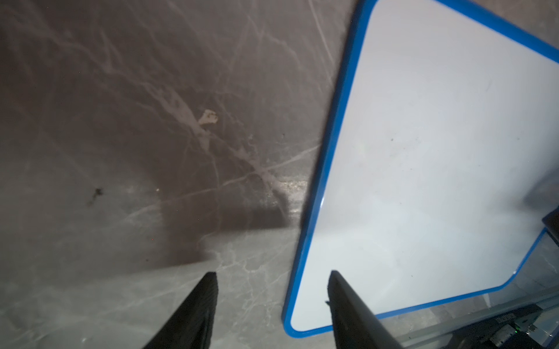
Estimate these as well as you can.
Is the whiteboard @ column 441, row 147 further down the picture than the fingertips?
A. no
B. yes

A

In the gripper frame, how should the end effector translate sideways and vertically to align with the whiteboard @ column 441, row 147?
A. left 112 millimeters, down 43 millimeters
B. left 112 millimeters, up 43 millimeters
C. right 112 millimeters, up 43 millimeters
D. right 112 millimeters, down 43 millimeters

C

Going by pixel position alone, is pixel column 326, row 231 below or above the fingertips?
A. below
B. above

B

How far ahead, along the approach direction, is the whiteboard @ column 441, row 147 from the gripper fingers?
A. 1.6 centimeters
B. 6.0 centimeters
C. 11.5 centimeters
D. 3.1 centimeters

B

